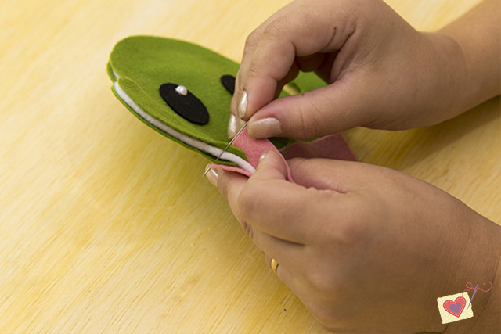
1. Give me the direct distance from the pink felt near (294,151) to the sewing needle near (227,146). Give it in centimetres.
The distance is about 5.3 centimeters.
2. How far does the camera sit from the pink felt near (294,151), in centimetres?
It's roughly 40.4 centimeters from the lens.
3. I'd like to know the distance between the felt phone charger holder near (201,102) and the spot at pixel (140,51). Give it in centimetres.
Best guess: 5.7 centimeters.
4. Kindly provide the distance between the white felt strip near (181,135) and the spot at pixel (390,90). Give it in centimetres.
12.4 centimeters or so.
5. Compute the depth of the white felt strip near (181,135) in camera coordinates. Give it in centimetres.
Its depth is about 36.4 centimeters.
